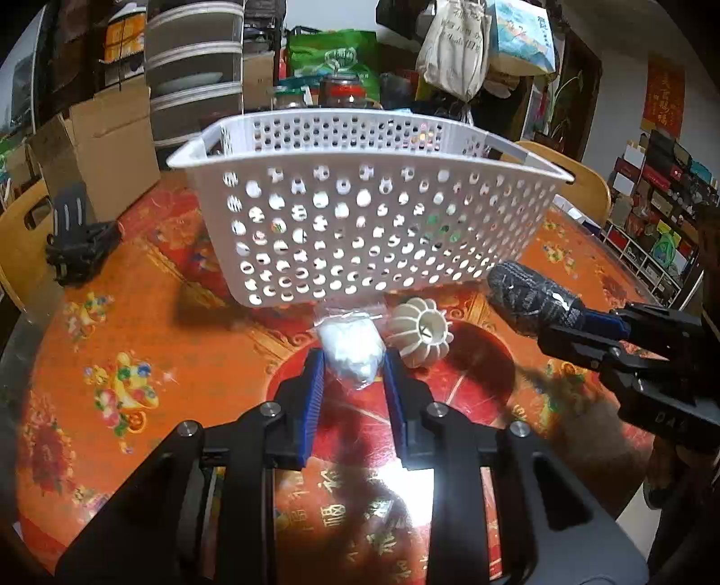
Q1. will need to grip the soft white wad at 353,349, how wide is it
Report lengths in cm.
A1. 2.7 centimeters

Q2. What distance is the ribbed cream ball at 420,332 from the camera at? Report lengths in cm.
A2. Looks like 15.4 centimeters.

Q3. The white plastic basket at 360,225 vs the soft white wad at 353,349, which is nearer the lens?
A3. The soft white wad is in front.

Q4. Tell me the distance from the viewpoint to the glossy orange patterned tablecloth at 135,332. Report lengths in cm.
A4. Depth: 17.3 centimeters.

